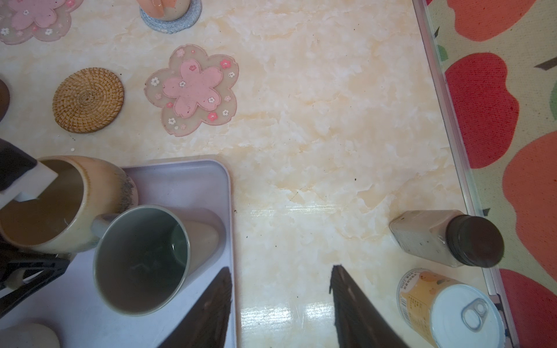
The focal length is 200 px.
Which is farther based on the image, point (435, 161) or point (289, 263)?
point (435, 161)

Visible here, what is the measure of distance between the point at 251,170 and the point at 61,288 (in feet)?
0.939

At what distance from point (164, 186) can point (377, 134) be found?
332 millimetres

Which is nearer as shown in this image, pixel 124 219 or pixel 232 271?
pixel 124 219

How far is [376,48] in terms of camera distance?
0.342 meters

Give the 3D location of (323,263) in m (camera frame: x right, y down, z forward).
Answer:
(0.057, 0.125, 0.269)

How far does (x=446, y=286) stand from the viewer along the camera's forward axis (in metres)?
0.209

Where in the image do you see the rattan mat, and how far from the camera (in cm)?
(88, 100), 31.1 cm

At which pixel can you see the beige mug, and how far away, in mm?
(102, 186), 197 mm

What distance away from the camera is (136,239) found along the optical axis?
0.193m

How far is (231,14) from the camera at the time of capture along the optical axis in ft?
1.162

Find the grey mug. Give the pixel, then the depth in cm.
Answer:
(141, 259), 20.1 cm

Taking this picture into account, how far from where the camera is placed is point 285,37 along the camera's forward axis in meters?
0.345

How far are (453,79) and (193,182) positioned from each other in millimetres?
496

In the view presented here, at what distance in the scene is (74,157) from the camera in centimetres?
19.1

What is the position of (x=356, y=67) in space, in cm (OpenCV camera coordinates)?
(12.7, -15.9, 33.4)

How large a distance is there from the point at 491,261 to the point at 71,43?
0.638 metres

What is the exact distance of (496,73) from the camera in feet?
0.982

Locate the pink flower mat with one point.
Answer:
[193, 90]

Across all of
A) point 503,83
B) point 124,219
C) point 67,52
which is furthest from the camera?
point 67,52

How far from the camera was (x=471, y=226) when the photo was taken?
0.179 m
